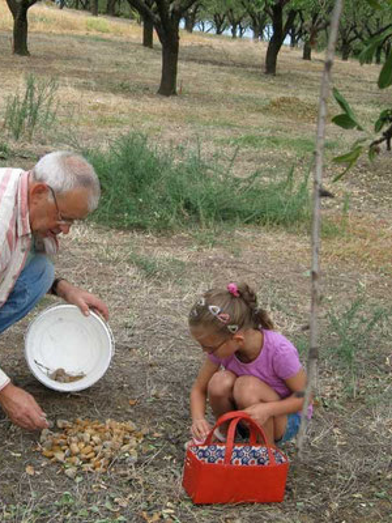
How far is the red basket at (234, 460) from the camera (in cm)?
234.0
